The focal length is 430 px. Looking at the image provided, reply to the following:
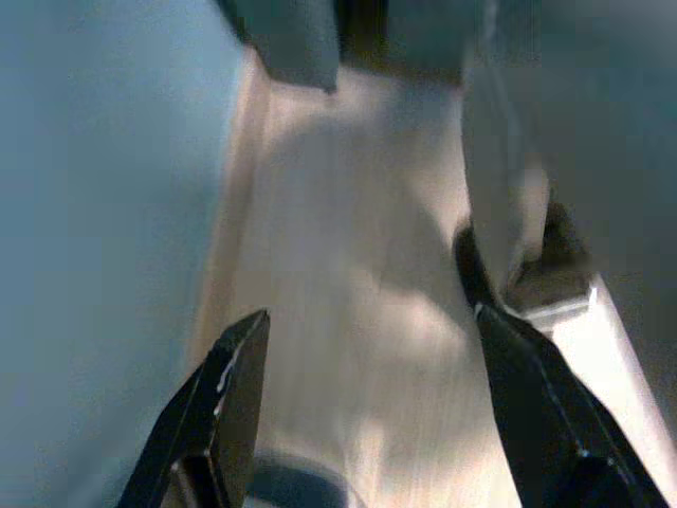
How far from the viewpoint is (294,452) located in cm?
49.2

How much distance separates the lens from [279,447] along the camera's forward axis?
0.495 m

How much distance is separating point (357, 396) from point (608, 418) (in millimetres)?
446

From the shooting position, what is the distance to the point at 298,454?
0.491 metres

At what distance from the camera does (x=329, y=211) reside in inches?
20.83

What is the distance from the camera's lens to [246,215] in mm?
517

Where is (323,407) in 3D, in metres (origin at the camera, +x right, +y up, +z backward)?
(-0.021, -0.182, -0.500)

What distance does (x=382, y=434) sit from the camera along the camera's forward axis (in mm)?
487

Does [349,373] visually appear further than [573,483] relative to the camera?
Yes

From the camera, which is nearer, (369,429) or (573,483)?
(573,483)

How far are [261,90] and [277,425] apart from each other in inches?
15.68

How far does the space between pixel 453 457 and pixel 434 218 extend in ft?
0.890

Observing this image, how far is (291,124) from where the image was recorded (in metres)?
0.547

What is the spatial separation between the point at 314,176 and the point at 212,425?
481 millimetres

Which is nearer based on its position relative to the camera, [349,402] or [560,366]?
[560,366]

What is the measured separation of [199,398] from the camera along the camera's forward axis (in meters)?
0.077

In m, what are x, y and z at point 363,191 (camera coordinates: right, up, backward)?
(0.027, 0.075, -0.525)

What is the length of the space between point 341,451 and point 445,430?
0.399 ft

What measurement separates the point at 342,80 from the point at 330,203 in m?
0.157

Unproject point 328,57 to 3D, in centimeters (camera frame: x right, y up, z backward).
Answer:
(-1.5, 23.0, -50.5)

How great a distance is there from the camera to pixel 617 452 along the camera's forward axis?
0.068m
